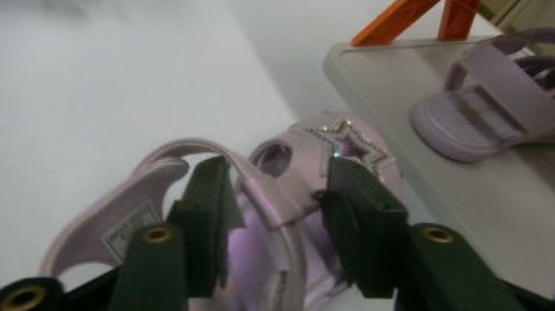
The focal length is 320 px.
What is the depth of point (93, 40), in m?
0.21
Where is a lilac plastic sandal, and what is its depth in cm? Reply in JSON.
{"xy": [485, 118], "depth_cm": 21.1}
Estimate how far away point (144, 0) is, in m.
0.25
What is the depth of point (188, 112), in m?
0.19
